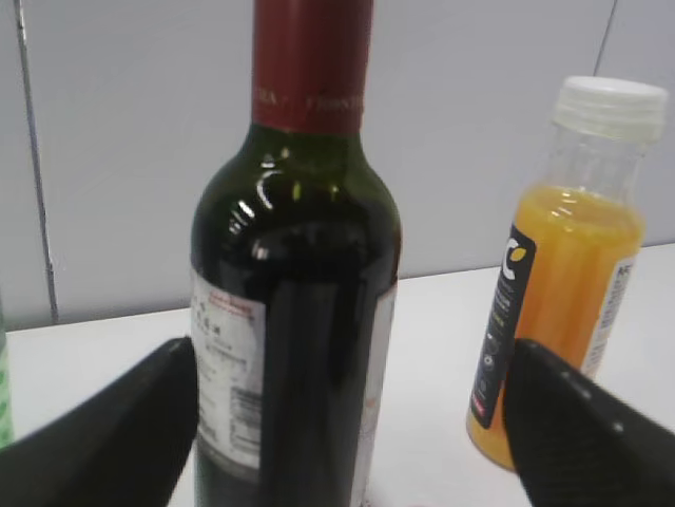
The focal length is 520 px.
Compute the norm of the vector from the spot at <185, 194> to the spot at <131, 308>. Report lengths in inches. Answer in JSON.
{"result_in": 3.4}

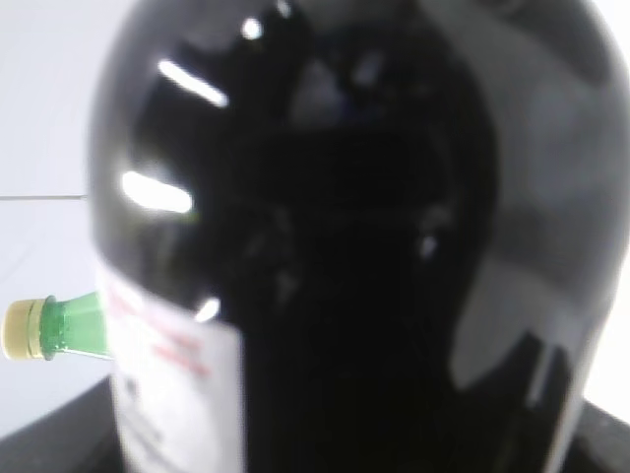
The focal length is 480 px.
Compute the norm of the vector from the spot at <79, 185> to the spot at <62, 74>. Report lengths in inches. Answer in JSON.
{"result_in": 3.3}

